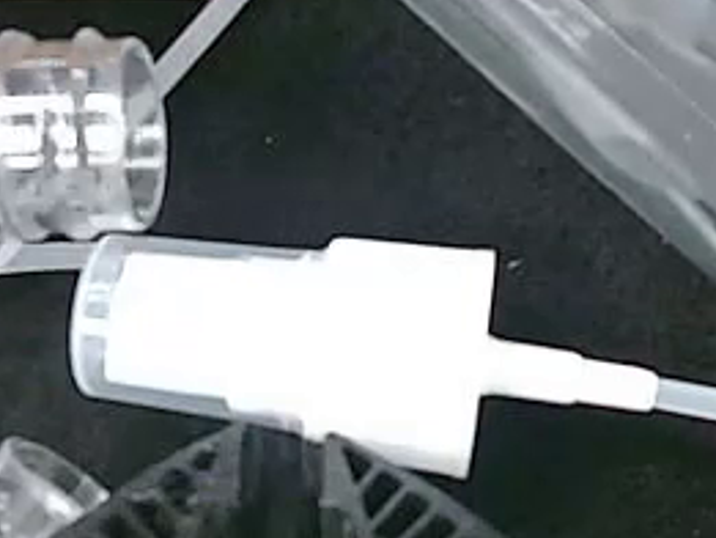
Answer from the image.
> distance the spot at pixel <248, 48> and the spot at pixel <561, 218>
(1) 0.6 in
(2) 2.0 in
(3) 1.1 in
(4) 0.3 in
(2) 2.0 in
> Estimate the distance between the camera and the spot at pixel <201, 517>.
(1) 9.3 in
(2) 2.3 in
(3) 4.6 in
(3) 4.6 in
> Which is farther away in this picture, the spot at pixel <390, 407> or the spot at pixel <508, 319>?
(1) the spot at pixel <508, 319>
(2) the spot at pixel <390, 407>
(1) the spot at pixel <508, 319>
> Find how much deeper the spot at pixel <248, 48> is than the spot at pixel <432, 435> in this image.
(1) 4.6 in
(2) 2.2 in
(2) 2.2 in
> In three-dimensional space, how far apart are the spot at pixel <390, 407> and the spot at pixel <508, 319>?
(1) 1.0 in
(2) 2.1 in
(2) 2.1 in
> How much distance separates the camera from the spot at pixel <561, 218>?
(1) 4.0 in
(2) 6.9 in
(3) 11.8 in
(2) 6.9 in
